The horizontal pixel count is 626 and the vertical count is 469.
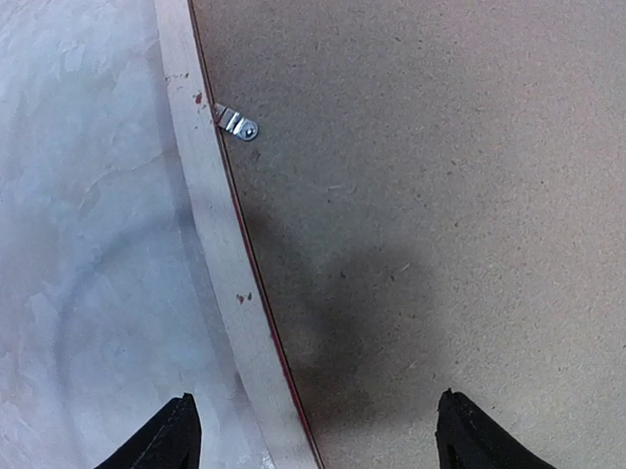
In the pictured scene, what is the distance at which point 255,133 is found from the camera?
0.134 m

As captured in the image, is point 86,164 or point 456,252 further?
point 86,164

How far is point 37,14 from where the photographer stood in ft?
0.525

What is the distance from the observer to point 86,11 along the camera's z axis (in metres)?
0.157

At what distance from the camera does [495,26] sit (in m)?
0.133

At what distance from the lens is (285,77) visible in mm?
136

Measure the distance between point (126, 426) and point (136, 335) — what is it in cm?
4.6

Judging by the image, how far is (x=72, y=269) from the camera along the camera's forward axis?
14.7 centimetres

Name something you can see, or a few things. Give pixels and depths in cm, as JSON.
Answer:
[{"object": "rail", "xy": [213, 232], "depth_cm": 12.4}, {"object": "metal clip", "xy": [236, 124], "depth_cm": 13.5}]

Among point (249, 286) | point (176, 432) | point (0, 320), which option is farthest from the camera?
point (0, 320)

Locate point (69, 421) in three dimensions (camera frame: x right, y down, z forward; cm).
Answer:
(-12.1, 9.3, 14.2)

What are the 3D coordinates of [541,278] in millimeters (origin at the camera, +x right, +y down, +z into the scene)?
(88, 17, 125)

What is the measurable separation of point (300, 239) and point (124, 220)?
79mm

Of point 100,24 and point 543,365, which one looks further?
point 100,24

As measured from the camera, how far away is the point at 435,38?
0.134m

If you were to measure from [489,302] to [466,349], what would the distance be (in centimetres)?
1.9

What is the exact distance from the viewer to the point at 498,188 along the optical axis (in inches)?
5.05

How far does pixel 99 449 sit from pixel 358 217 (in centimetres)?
16.5
